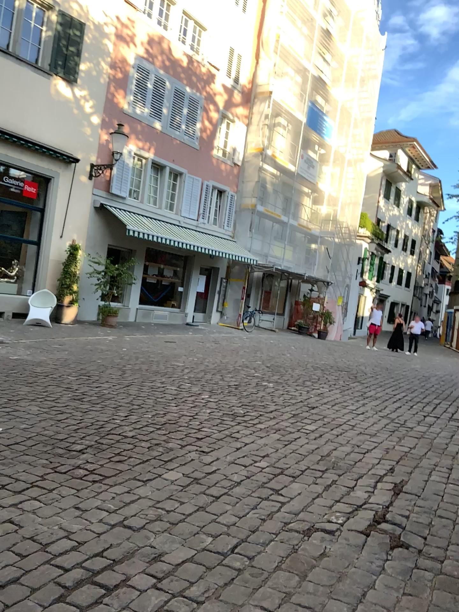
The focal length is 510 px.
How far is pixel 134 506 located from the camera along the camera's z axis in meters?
2.98

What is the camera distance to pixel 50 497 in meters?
3.02

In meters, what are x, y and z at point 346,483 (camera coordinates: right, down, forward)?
(0.85, 1.32, 3.69)

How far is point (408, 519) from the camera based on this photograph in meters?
3.11

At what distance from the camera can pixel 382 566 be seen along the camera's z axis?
2.51 meters

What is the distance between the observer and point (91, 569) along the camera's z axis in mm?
2293

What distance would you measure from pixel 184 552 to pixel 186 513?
1.44 ft

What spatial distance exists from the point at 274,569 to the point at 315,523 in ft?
1.98

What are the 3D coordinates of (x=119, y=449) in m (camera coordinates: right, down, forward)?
(-0.86, 1.18, 4.01)

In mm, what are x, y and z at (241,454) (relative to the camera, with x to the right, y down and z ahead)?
(105, 1269, 4184)

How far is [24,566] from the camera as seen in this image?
2275mm

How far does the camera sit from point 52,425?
4.48 metres

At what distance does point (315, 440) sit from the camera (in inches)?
190

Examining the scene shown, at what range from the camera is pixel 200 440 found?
14.8ft
